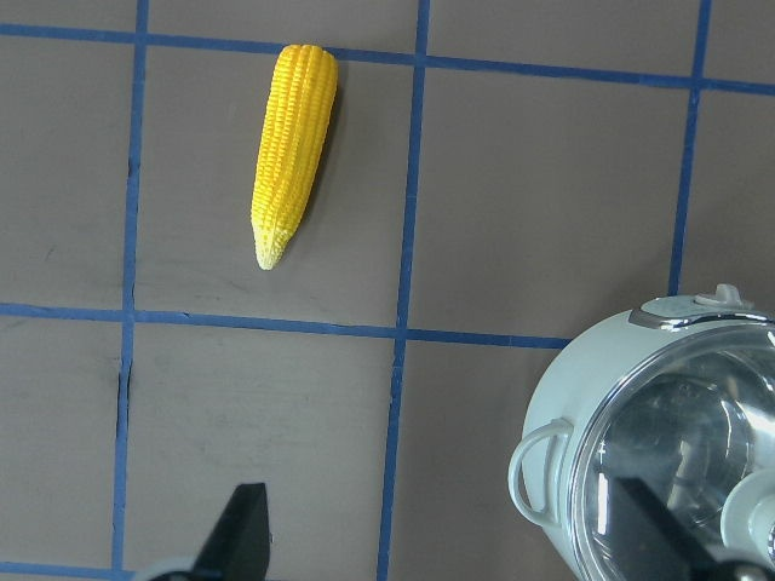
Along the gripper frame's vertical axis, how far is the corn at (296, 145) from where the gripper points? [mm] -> 143 mm up
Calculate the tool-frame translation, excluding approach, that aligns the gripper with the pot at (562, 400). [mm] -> 113 mm to the right, 48 mm down
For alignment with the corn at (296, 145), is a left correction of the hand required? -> Yep
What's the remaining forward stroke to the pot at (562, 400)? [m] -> Around 0.247 m
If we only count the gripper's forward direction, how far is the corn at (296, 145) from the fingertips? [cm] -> Around 30.2 cm
